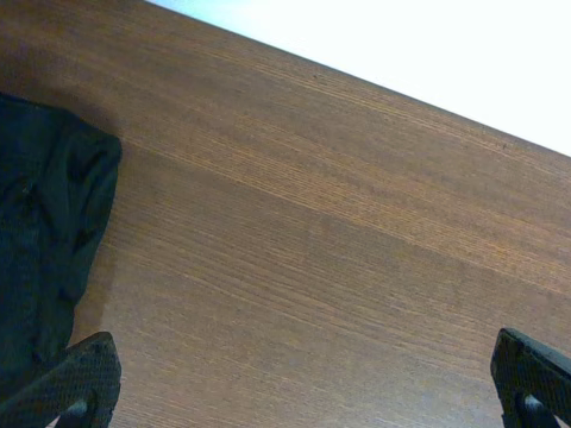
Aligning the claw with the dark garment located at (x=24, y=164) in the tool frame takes 22 centimetres to the left and 2 centimetres down.
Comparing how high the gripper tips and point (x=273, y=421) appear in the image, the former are higher.
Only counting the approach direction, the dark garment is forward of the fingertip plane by 21 centimetres.
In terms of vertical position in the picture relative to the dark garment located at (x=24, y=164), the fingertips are further down.
